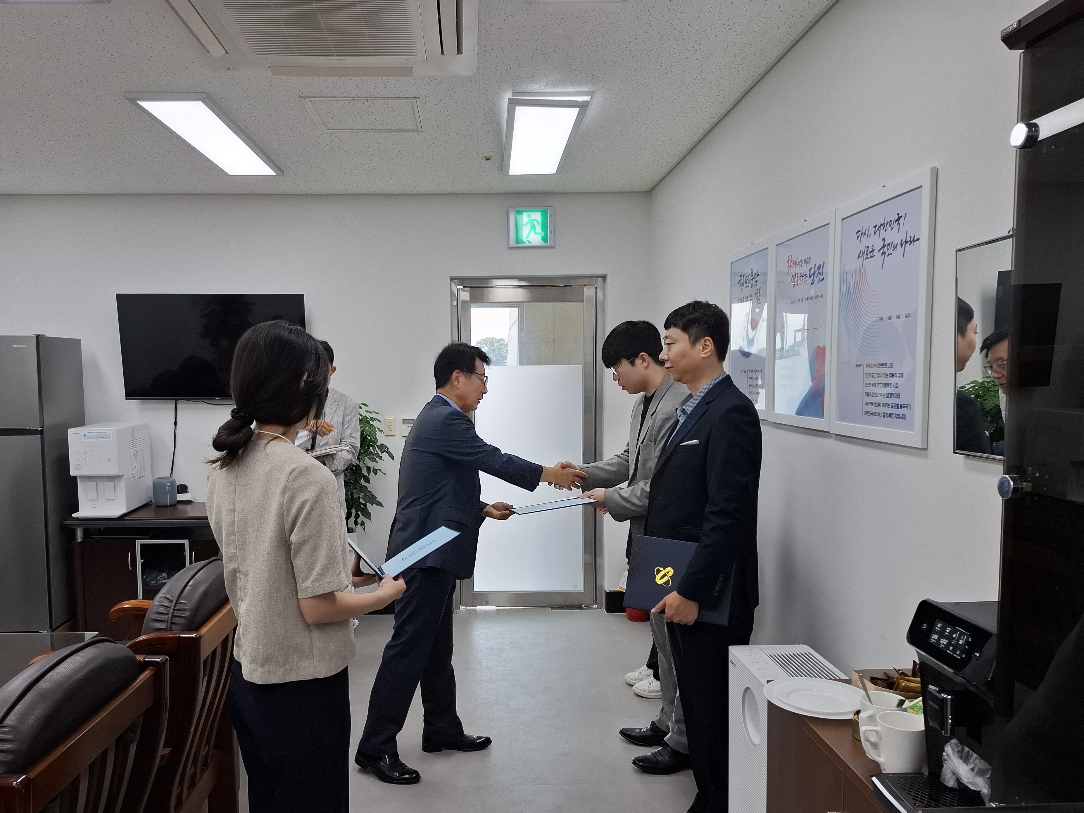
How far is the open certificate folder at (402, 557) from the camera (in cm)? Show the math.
Edges: (349, 547), (459, 532)
Real size ≈ 29.6 cm
Size in pixels = √((459 - 349)² + (547 - 532)²) = 111 px
Focal length ≈ 790 px
Depth = focal length × real size / size in pixels = 790 × 29.6 / 111 = 210.7 cm
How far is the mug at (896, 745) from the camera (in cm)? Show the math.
Edges: (860, 740), (925, 740)
Real size ≈ 12.6 cm
Size in pixels = 925 - 860 = 65 px
Depth = focal length × real size / size in pixels = 790 × 12.6 / 65 = 153.1 cm
